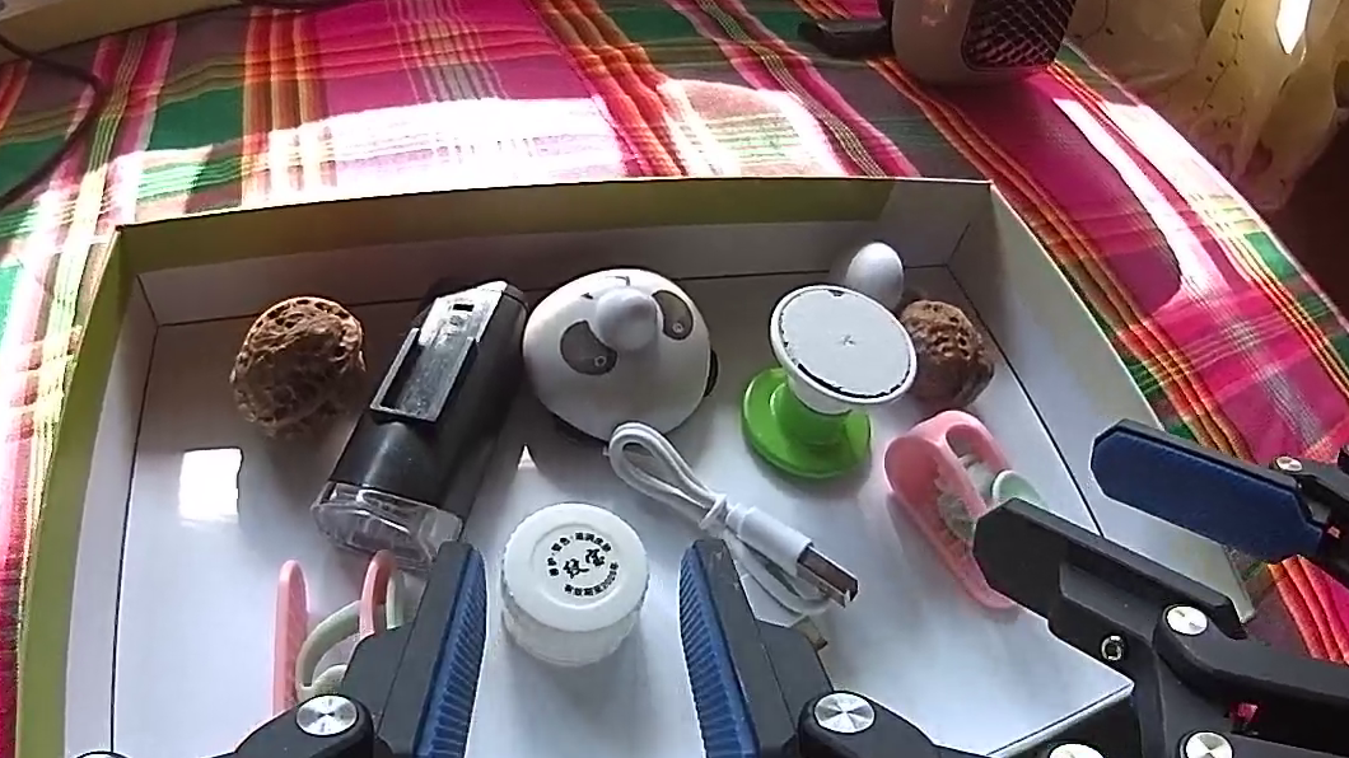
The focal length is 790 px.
Question: The white shallow box at (162, 520) would end up on which side, right or left, if the picture were turned through 360°?
(A) left
(B) right
Answer: A

Question: Which half, bottom or top, does the white shallow box at (162, 520) occupy after the frame is given a three-quarter turn clockwise?
(A) top
(B) bottom
Answer: B

